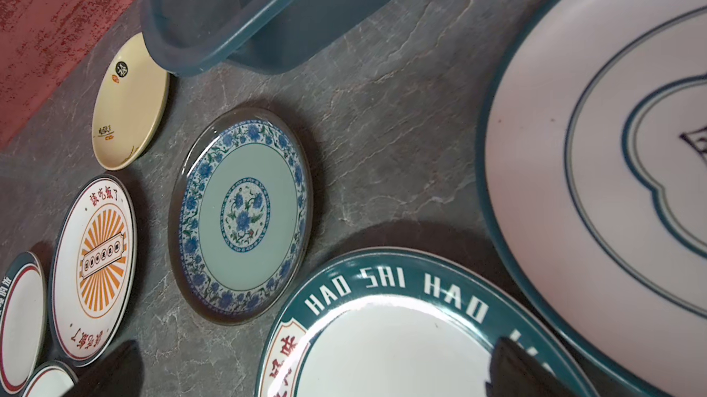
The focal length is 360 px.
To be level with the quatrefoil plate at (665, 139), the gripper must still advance 0.068 m.
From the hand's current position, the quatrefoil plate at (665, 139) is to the right.
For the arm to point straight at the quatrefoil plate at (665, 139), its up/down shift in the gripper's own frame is 0.031 m up.
